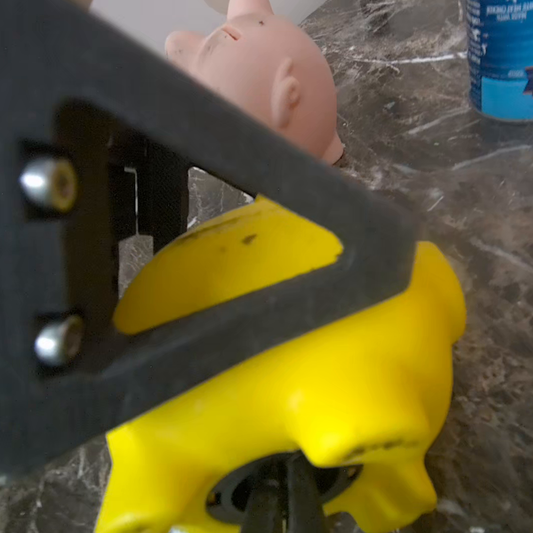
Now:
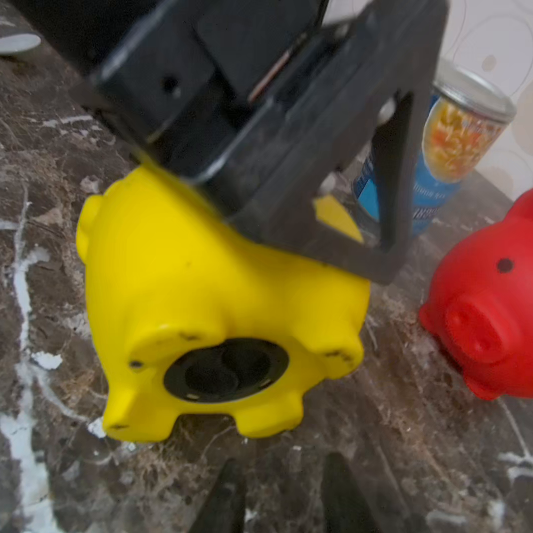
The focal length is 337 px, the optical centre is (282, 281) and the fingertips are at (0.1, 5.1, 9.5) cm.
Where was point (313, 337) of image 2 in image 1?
[313, 444]
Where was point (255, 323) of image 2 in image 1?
[236, 450]
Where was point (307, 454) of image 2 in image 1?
out of view
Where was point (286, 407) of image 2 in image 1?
[401, 490]
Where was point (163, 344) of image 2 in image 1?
out of view
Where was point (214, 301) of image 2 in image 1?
[157, 458]
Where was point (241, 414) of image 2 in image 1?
[354, 510]
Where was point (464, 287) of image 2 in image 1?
out of view
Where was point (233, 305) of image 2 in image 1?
[188, 449]
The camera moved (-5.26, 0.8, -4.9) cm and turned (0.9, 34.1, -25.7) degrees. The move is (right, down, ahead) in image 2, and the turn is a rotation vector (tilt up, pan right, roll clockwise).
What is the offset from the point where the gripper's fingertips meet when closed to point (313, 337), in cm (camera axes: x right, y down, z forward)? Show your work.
In image 1: (313, 444)
Lens distortion: small
Without the rotation = (313, 444) rotated by (-0.9, -34.1, 25.7) degrees = (3, 431)
Shift in x = 3 - 313 = -310 px
Pixels from centre = 3 - 282 = -279 px
Depth = (focal length * move right - pixels from centre * move ahead) / shift = (337 * (-5.26) - (-279) * (-4.9)) / (-310) = (-1772.62 - 1367.1) / (-310) = -3139.72 / (-310) = 10.1 cm
Right of the camera = (x - centre x) * depth / focal length = (313 - 282) * 10.1 / 337 = 0.9 cm
Down from the camera = (y - centre y) * depth / focal length = (337 - 281) * 10.1 / 337 = 1.7 cm
Offset = (right, down, depth) - fingertips = (0.9, 1.7, 10.1) - (0.1, 5.1, 9.5) = (0.8, -3.4, 0.6) cm
Between the fingers? no
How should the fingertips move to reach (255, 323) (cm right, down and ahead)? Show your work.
In image 1: (236, 450)
Lens distortion: small
Without the rotation = (236, 450) rotated by (-0.9, -34.1, 25.7) degrees = (-134, 420)
Shift in x = -134 - 255 = -389 px
Pixels from centre = -134 - 282 = -416 px
Depth = (focal length * move right - pixels from centre * move ahead) / shift = (337 * (-5.26) - (-416) * (-4.9)) / (-389) = (-1772.62 - 2038.4) / (-389) = -3811.02 / (-389) = 9.8 cm
Right of the camera = (x - centre x) * depth / focal length = (255 - 282) * 9.8 / 337 = -0.8 cm
Down from the camera = (y - centre y) * depth / focal length = (323 - 281) * 9.8 / 337 = 1.2 cm
Offset = (right, down, depth) - fingertips = (-0.8, 1.2, 9.8) - (0.1, 5.1, 9.5) = (-0.9, -3.9, 0.3) cm
Between the fingers? no
